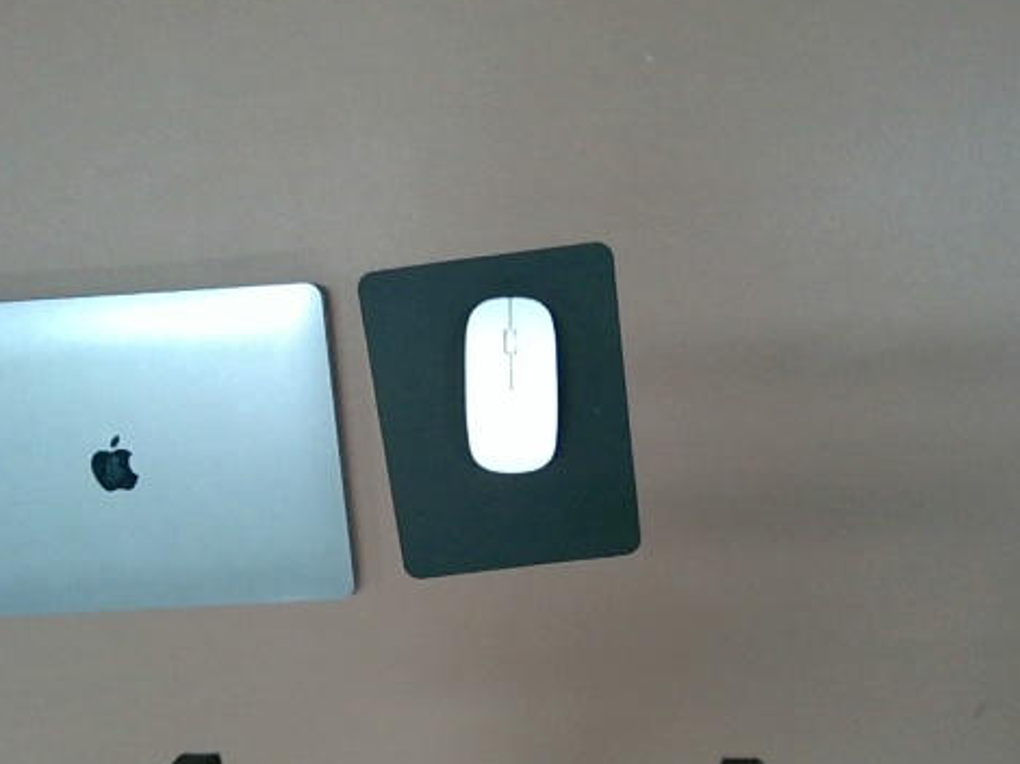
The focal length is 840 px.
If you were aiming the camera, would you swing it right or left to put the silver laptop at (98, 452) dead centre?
Left
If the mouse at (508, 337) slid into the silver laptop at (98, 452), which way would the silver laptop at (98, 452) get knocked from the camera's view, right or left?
Left
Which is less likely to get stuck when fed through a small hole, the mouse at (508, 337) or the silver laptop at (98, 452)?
The mouse
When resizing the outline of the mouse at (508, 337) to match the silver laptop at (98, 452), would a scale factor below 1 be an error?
Yes
